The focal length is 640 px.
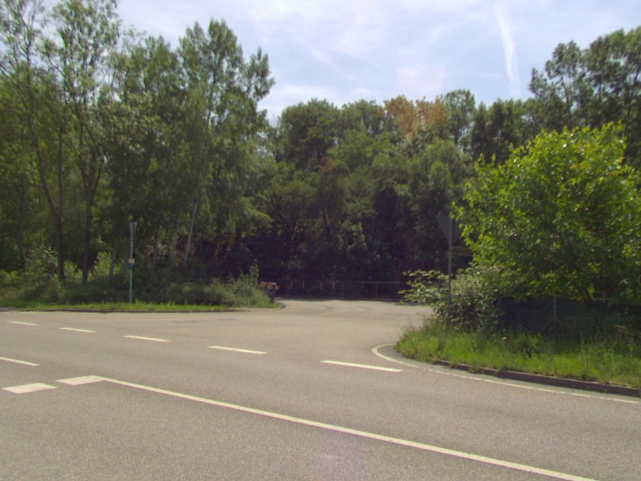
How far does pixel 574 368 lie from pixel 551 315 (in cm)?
376

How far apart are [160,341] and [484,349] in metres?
6.97

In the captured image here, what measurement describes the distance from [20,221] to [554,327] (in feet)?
133

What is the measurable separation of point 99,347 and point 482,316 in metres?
8.26

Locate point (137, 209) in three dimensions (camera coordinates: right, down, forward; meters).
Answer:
(-9.03, -1.50, 31.37)

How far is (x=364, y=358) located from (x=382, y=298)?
32.6 m

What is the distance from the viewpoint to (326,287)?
1666 inches

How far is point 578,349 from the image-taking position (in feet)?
35.9

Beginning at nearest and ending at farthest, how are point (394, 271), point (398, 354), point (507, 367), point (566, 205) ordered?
point (507, 367)
point (398, 354)
point (566, 205)
point (394, 271)

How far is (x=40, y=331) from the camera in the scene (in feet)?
53.4

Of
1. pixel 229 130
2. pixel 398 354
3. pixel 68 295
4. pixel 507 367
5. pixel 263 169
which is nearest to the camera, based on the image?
pixel 507 367

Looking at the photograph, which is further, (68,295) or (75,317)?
(68,295)

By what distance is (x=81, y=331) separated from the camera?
16.4 meters

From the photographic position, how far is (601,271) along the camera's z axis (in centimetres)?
1277

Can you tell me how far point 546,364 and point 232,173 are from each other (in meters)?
30.7

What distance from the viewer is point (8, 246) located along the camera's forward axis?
3798cm

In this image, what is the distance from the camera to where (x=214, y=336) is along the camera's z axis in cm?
1557

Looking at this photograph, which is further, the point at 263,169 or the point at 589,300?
the point at 263,169

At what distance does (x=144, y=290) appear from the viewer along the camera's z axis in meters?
29.4

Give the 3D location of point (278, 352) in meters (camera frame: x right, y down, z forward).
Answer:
(-0.82, 2.09, 12.20)

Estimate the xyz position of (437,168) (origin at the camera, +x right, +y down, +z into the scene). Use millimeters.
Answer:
(7412, -4441, 41192)

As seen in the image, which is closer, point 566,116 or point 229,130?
point 229,130

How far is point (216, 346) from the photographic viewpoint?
1316 cm
